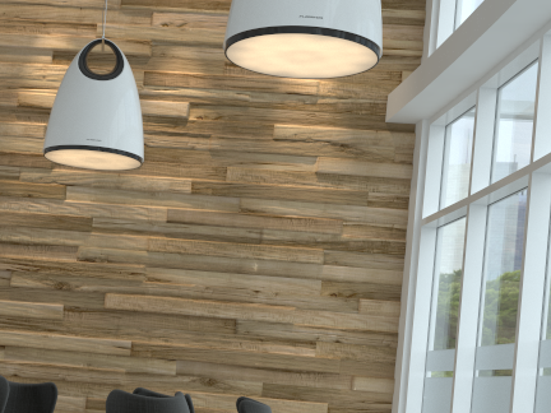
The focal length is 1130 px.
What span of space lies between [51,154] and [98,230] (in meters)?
2.99

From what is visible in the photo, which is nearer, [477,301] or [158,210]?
[477,301]

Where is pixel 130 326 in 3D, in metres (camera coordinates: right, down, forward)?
(-1.60, 1.32, 12.48)

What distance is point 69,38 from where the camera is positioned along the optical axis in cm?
1295

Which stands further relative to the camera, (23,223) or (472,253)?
(23,223)

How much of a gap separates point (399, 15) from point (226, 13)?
190 centimetres

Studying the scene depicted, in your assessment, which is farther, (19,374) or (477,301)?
(19,374)

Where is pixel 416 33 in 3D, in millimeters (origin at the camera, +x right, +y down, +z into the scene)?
(1509, -1857, 13136)

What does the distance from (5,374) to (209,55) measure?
4.23m

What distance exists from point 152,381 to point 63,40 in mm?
3976

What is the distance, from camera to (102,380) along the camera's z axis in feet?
40.5

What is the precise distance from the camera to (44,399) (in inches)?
427

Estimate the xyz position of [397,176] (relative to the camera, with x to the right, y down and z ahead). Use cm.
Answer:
(131, -31, 1284)

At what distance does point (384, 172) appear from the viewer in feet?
42.1

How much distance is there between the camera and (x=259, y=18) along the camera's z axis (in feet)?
20.5

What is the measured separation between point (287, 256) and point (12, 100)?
11.7ft

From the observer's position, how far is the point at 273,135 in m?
12.9

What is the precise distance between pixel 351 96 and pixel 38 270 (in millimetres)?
3957

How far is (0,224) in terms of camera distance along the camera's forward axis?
12.6 metres

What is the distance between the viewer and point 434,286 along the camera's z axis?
12.3 metres

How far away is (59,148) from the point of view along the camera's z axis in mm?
9512
